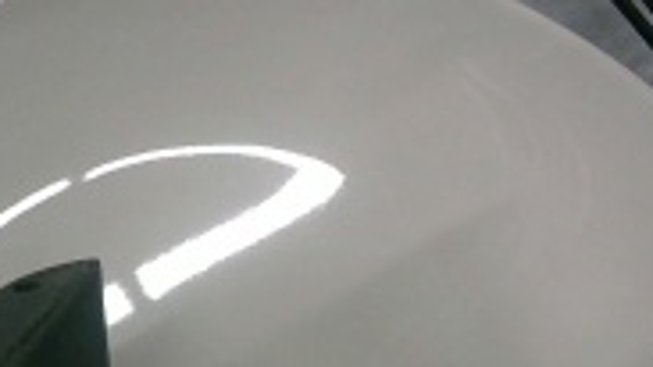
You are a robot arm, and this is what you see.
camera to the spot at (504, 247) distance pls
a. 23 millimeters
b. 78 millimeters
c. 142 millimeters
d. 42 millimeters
c
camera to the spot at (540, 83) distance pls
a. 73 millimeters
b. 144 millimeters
b
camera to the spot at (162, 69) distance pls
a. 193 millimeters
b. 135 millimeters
b
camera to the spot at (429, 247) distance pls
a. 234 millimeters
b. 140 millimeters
b
